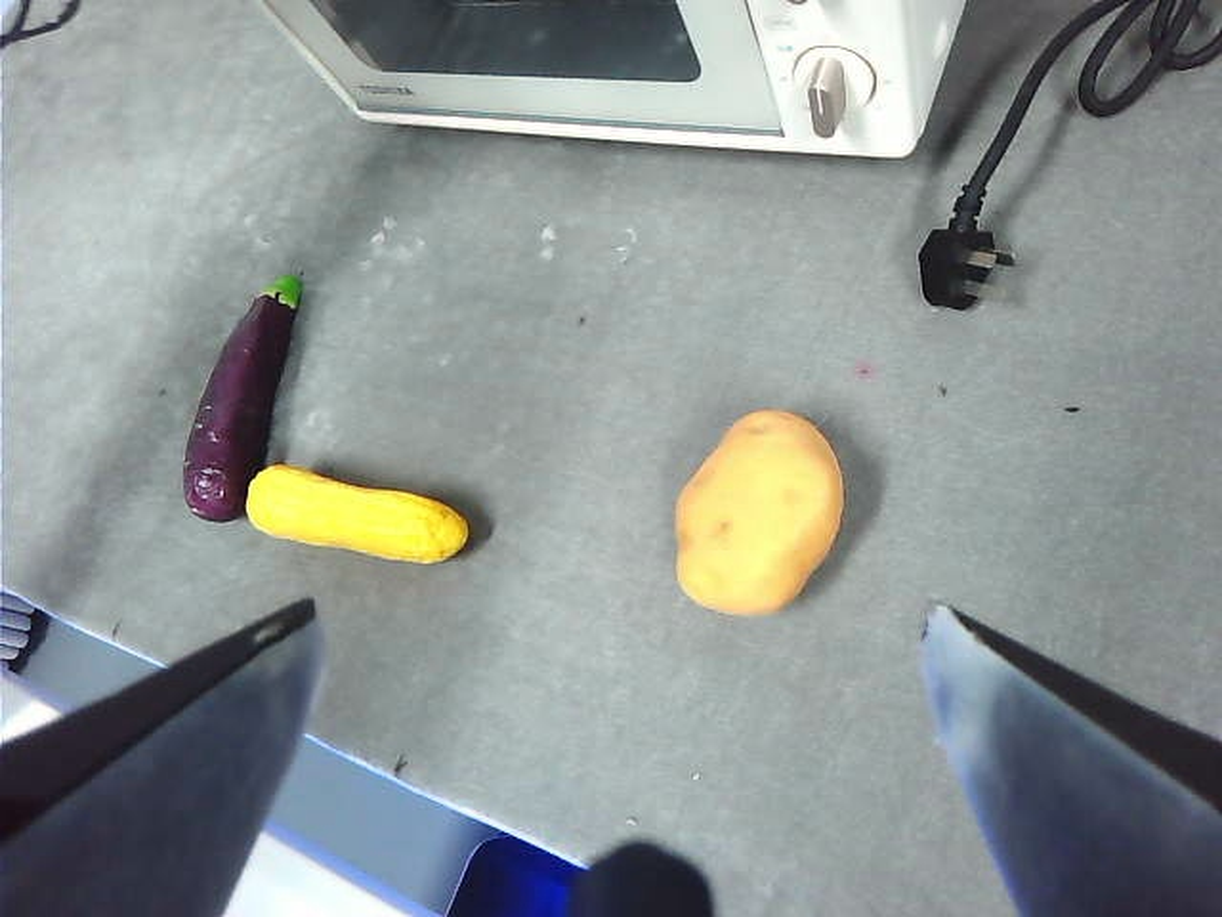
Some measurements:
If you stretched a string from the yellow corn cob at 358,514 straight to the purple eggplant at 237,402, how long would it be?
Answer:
roughly 129 millimetres
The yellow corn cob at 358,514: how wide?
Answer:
About 35 millimetres across.
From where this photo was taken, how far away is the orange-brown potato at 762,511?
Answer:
The camera is 347 millimetres from the orange-brown potato at 762,511.
